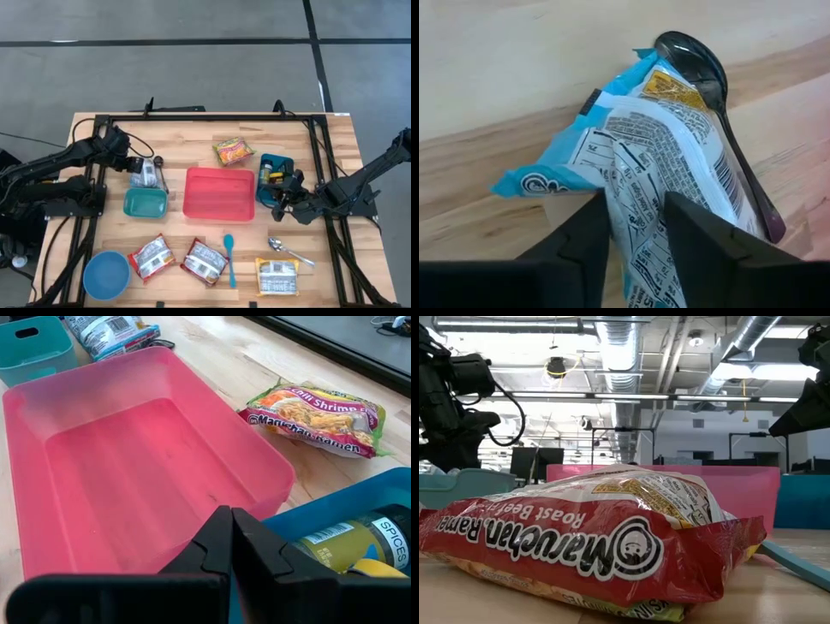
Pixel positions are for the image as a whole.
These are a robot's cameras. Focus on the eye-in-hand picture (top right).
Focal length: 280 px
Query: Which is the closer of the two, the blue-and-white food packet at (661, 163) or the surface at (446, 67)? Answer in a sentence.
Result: Between the surface at (446, 67) and the blue-and-white food packet at (661, 163), the nearer to the camera turns out to be the blue-and-white food packet at (661, 163).
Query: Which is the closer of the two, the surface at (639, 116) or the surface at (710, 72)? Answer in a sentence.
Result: Of the surface at (710, 72) and the surface at (639, 116), the one nearer the lens is the surface at (639, 116).
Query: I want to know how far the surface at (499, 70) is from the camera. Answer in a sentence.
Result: Seen from the camera, the surface at (499, 70) lies at a depth of 5.6 inches.
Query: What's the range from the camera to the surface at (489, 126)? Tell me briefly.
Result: The depth of the surface at (489, 126) is 5.5 inches.
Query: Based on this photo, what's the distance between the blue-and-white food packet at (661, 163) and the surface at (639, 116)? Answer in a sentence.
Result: Measured point to point, the blue-and-white food packet at (661, 163) and the surface at (639, 116) are 0.8 inches apart.
